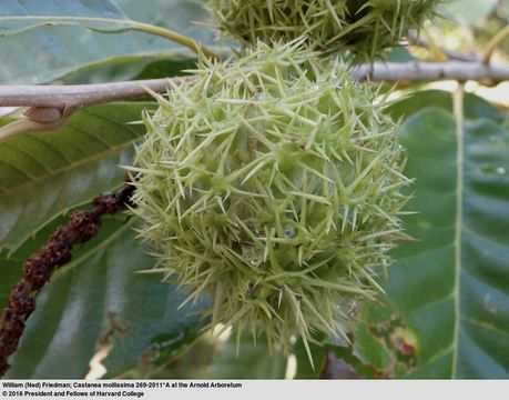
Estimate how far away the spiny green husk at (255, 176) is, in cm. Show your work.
Endpoints: (273, 43), (273, 345)
Real size ≈ 7.5 cm
Apparent size = 345 - 43 = 302 px
Focal length ≈ 1250 px
Distance from the camera = focal length × real size / apparent size = 1250 × 7.5 / 302 = 31.0 cm
